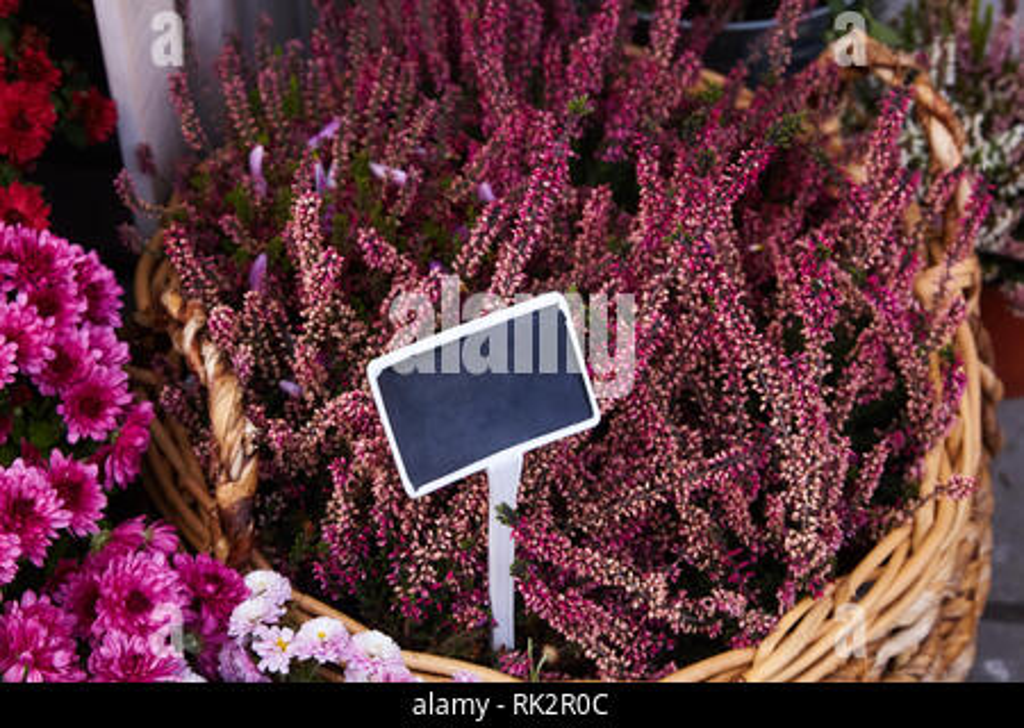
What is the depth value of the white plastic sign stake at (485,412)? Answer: roughly 64.5 cm
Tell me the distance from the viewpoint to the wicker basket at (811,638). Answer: roughly 75.7 cm
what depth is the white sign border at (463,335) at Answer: roughly 62.8 cm
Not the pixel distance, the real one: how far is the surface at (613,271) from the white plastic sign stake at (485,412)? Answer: roughly 14.7 cm
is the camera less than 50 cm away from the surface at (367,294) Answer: no
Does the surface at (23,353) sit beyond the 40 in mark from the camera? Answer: no
